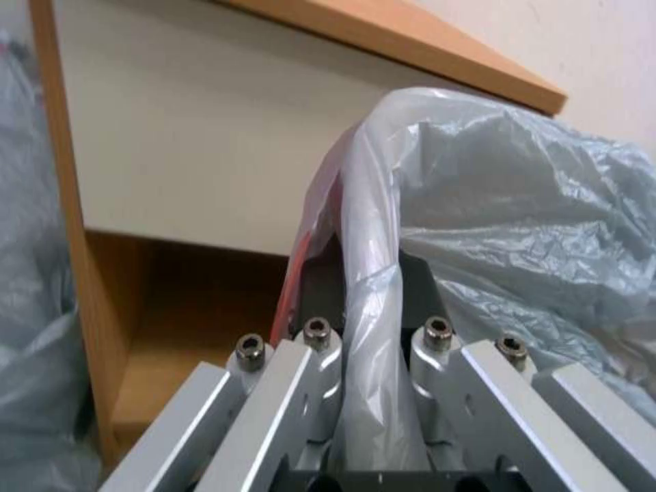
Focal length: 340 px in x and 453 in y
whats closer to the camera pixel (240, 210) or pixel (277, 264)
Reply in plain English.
Pixel (240, 210) sits closer.
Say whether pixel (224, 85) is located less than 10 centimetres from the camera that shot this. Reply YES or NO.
NO
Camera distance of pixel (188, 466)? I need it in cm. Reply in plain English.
Roughly 7.0 centimetres.
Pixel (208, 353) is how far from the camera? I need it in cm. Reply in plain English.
Depth: 47.2 centimetres.
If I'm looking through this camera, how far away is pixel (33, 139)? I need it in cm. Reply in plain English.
Maybe 34.9 centimetres.
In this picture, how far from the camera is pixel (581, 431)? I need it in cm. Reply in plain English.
7.0 centimetres from the camera.
